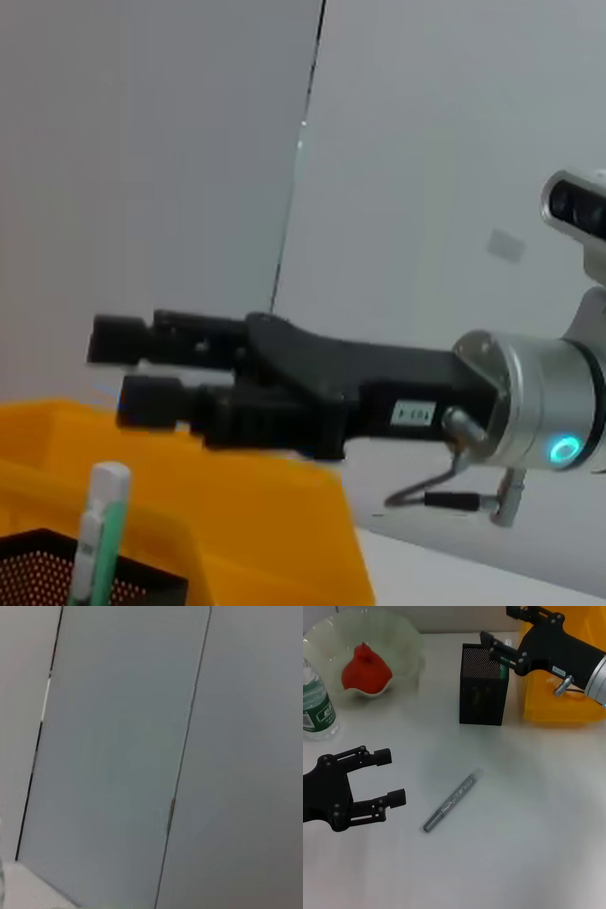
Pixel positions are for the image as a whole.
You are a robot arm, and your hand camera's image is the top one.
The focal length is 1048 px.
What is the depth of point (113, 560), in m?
0.395
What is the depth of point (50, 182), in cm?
63.7
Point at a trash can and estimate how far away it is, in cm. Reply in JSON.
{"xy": [271, 548], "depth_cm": 55.7}
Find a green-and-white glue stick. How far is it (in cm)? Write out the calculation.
Position in the image: (99, 538)
Edges: (78, 539), (120, 546)
Span in the image = √((120 - 78)² + (546 - 539)²) = 43 px
True span ≈ 1.5 cm
Distance = focal length × true span / span in the image = 1048 × 1.5 / 43 = 36.6 cm
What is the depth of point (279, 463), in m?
0.560
